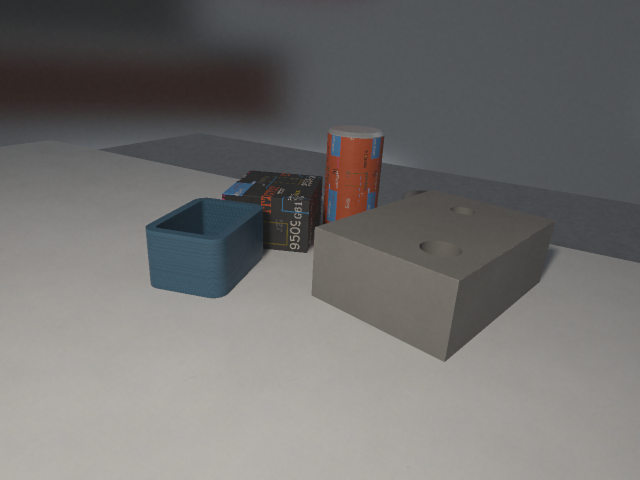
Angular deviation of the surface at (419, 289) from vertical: 0°
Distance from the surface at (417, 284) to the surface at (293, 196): 0.20 m
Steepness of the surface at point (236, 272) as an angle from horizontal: 90°
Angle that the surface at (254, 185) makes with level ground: 0°
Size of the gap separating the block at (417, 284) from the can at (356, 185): 0.06 m
